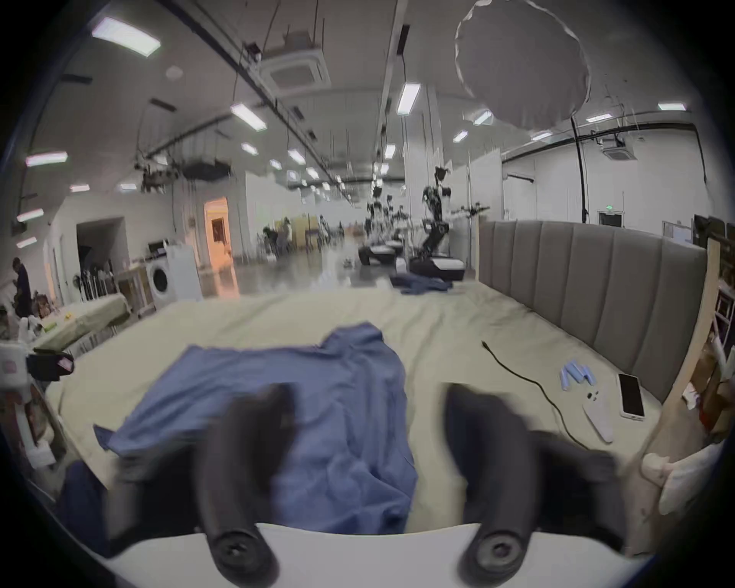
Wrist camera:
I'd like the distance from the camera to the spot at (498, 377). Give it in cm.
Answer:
Roughly 41.1cm from the viewpoint.
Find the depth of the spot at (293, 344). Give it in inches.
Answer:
Maybe 24.1in.
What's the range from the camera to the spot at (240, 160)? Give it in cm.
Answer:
Roughly 606.0cm.
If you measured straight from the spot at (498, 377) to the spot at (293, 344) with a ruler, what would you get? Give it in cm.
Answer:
Approximately 55.5cm.
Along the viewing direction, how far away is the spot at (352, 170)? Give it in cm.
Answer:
The camera is 773.7cm from the spot at (352, 170).
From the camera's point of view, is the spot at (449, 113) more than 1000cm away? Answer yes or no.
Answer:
no
